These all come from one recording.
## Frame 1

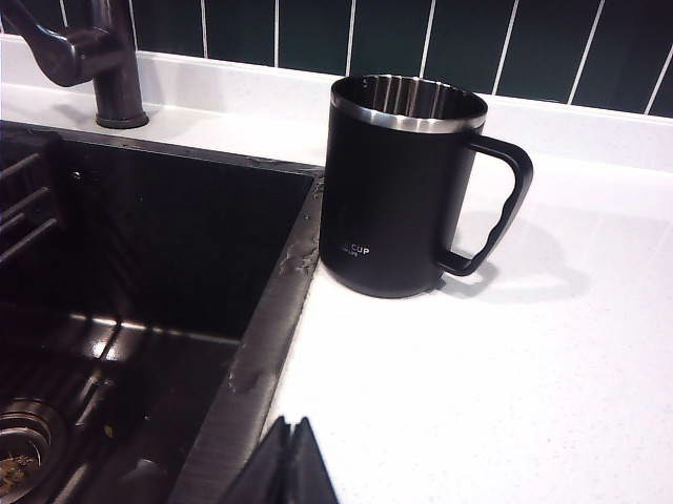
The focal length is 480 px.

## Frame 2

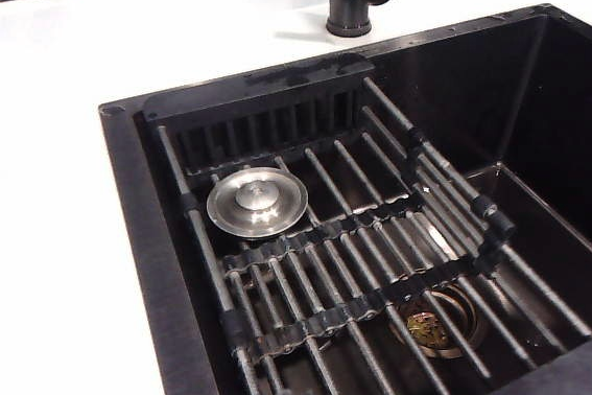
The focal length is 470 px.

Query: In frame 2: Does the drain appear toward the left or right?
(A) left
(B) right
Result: (B) right
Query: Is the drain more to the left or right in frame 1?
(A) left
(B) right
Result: (A) left
